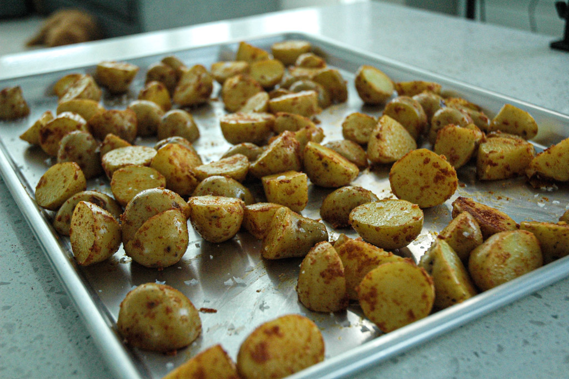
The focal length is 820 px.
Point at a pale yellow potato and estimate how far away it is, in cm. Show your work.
Position in the image: (158, 318)
Edge pixels: (118, 311), (200, 326)
Size in the image = √((200 − 118)² + (326 − 311)²) = 83 px
Actual size ≈ 4.2 cm
Distance = focal length × actual size / size in the image = 820 × 4.2 / 83 = 41.5 cm
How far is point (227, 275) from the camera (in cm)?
44.4
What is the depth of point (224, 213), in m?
0.450
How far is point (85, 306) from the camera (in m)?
0.415
